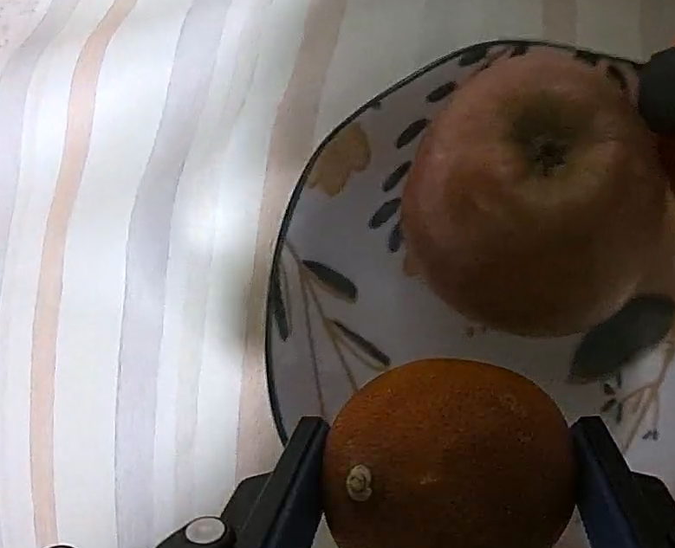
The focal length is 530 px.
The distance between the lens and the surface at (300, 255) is 13.6 centimetres.
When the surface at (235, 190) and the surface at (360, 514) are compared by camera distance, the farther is the surface at (235, 190).
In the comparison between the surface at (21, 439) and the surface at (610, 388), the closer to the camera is the surface at (610, 388).
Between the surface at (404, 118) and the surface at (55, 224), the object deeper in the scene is the surface at (55, 224).
